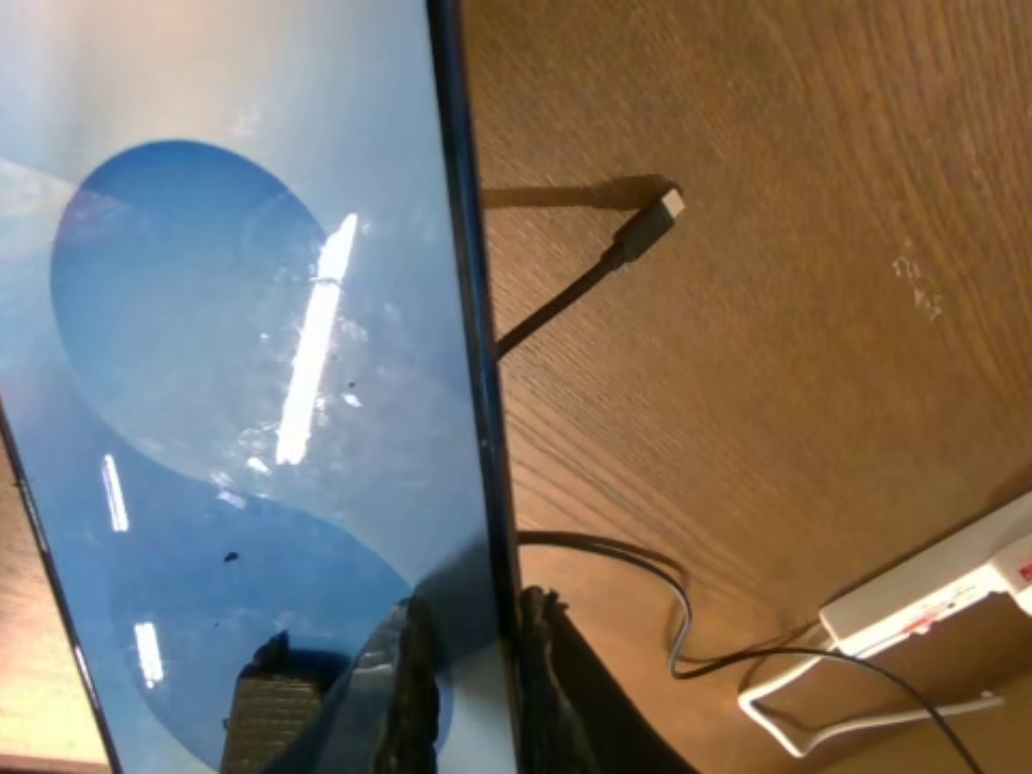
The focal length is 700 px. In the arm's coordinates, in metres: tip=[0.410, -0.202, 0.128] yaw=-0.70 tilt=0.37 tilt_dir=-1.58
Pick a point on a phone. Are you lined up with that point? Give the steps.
Phone: at (194, 158)
Where the gripper would land: (361, 187)
Error right in the image ≈ -0.022 m
Error up in the image ≈ 0.061 m
Image right, in the arm's axes = (cos(yaw), sin(yaw)) = (cos(-0.70), sin(-0.70)) = (0.765, -0.644)
Image up, in the arm's axes = (-sin(yaw), cos(yaw)) = (0.644, 0.765)
Move = error right × image right + error up × image up = -0.022 × (0.765, -0.644) + 0.061 × (0.644, 0.765) = (0.022, 0.061) m
New position = tip + move = (0.410, -0.202) + (0.022, 0.061) = (0.432, -0.141) m
Distance to move = √(0.022² + 0.061²) = 0.065 m
Lined up (within 0.02 m)? 0.065 ≥ 0.02, so no
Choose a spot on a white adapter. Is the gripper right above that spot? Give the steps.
White adapter: at (1026, 555)
Where the gripper would land: (361, 187)
Error right in the image ≈ 0.347 m
Error up in the image ≈ -0.245 m
Image right, in the arm's axes = (cos(yaw), sin(yaw)) = (cos(-0.70), sin(-0.70)) = (0.765, -0.644)
Image up, in the arm's axes = (-sin(yaw), cos(yaw)) = (0.644, 0.765)
Move = error right × image right + error up × image up = 0.347 × (0.765, -0.644) + (-0.245) × (0.644, 0.765) = (0.108, -0.411) m
New position = tip + move = (0.410, -0.202) + (0.108, -0.411) = (0.518, -0.613) m
Distance to move = √(0.108² + (-0.411)²) = 0.425 m
Lined up (within 0.02 m)? 0.425 ≥ 0.02, so no
